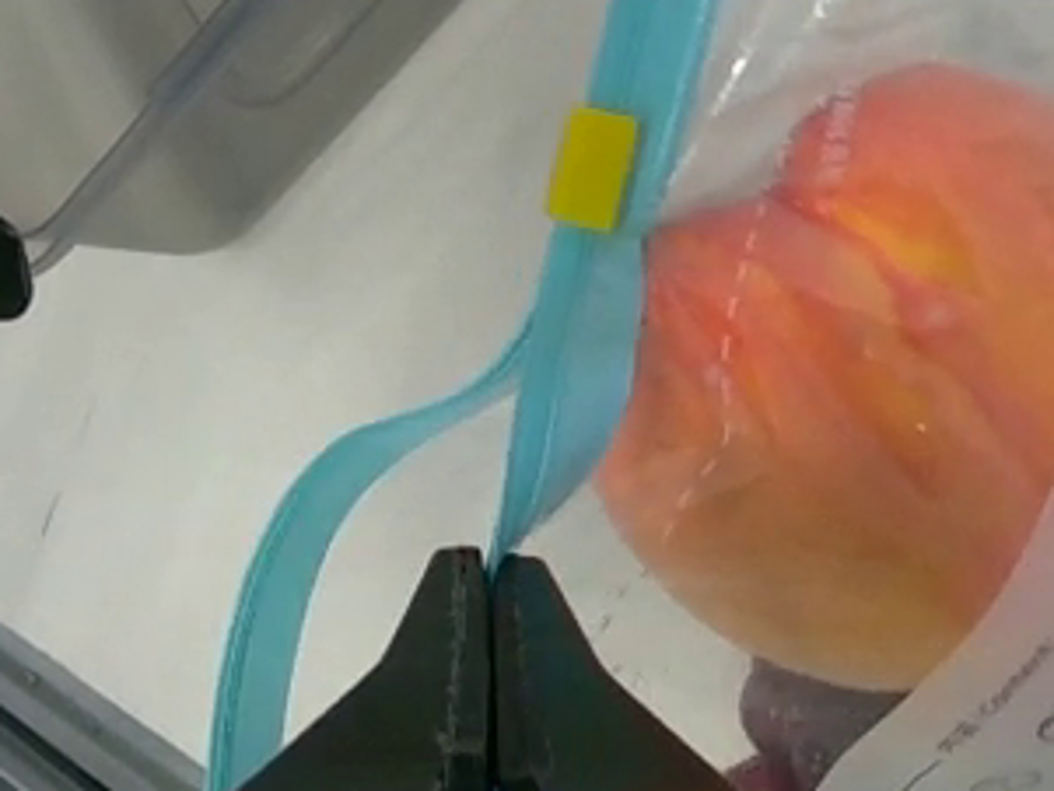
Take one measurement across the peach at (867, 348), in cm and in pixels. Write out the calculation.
Physical size ≈ 5.6 cm
Edge pixels: (712, 207), (1038, 504)
Size in pixels = √((1038 − 712)² + (504 − 207)²) = 441 px
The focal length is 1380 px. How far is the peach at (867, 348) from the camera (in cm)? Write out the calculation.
Distance from the camera = focal length × physical size ÷ size in pixels = 1380 × 5.6 ÷ 441 = 17.5 cm
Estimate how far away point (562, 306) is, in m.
0.157
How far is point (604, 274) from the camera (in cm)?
15.8
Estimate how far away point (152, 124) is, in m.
0.333
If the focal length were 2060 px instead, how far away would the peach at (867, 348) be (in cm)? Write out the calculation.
Distance from the camera = focal length × physical size ÷ size in pixels = 2060 × 5.6 ÷ 441 = 26.2 cm
